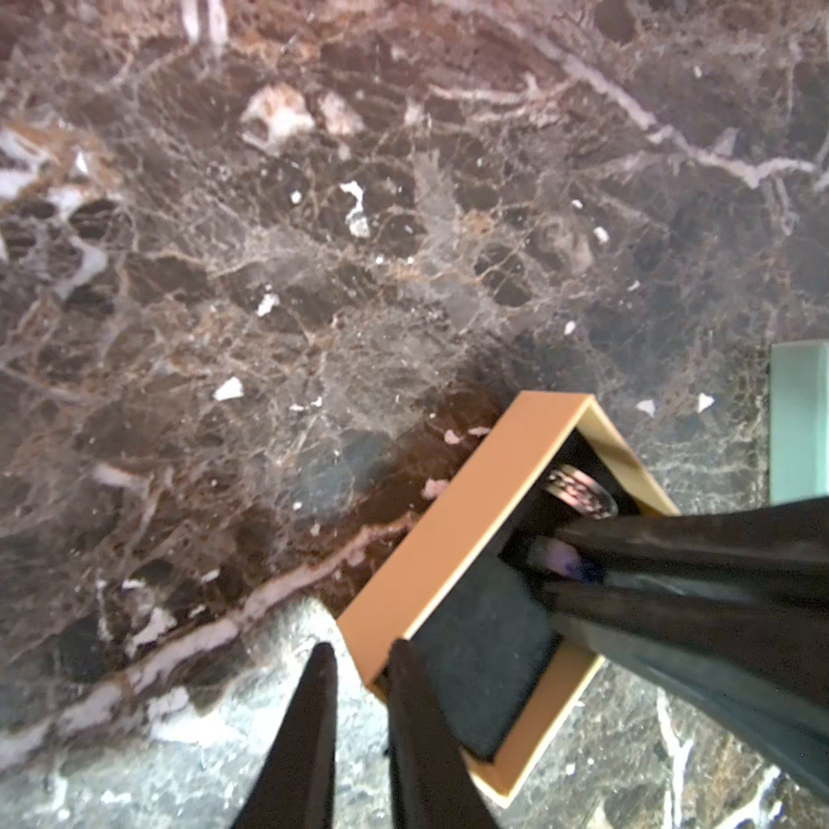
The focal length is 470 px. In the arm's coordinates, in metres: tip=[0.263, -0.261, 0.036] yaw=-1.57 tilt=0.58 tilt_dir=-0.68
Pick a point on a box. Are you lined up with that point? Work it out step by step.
Box: pixel (546, 421)
Going straight down, the gripper lands at: (351, 656)
Offset right in the image ≈ 0.049 m
Offset up in the image ≈ 0.046 m
Image right, in the arm's axes = (cos(yaw), sin(yaw)) = (cos(-1.57), sin(-1.57)) = (0.001, -1.000)
Image up, in the arm's axes = (-sin(yaw), cos(yaw)) = (1.000, 0.001)
Move = offset right × image right + offset up × image up = 0.049 × (0.001, -1.000) + 0.046 × (1.000, 0.001) = (0.046, -0.049) m
New position = tip + move = (0.263, -0.261) + (0.046, -0.049) = (0.309, -0.310) m
Distance to move = √(0.046² + (-0.049)²) = 0.067 m
Lined up (within 0.02 m)? 0.067 ≥ 0.02, so no
